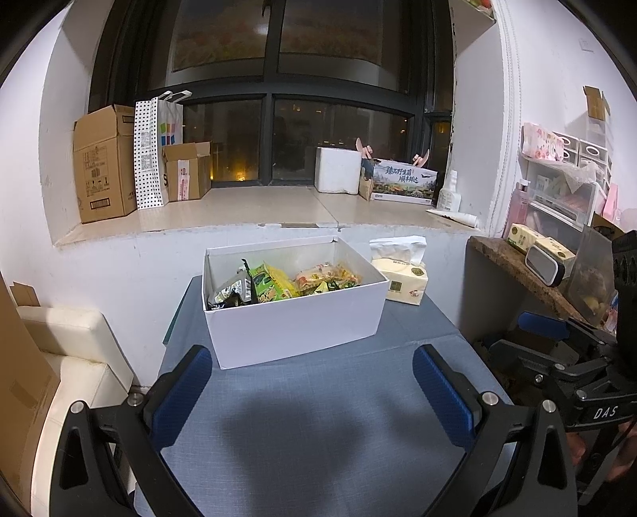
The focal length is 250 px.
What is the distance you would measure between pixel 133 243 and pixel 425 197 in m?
1.058

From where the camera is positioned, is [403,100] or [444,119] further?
[403,100]

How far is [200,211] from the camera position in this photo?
65.0 cm

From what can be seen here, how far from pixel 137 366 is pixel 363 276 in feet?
2.937

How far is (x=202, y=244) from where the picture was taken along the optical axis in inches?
21.78

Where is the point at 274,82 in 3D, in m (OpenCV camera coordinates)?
(-0.168, -0.809, 0.779)

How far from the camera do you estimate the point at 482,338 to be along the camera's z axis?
102.7cm

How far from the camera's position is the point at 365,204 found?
2.671 ft

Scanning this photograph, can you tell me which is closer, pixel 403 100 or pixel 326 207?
pixel 326 207

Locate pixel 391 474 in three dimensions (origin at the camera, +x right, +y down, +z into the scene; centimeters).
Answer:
(9.4, 24.4, 21.5)

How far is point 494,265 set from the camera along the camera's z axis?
2.573ft

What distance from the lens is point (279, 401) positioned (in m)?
0.310

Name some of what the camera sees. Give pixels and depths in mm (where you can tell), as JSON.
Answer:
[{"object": "blue-grey table", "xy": [319, 418], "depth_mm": 291}, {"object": "wooden shelf", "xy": [518, 271], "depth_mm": 496}, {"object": "cream seat", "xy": [68, 358]}, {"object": "window ledge", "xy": [259, 211]}, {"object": "yellow tissue pack", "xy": [402, 275], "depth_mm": 503}, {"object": "white open box", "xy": [295, 322], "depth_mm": 347}]

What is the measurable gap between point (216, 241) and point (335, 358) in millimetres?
389

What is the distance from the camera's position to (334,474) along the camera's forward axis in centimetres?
21.9

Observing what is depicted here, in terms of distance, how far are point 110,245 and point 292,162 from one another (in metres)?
0.817

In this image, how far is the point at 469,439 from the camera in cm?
5.8

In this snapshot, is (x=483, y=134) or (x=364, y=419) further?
(x=483, y=134)
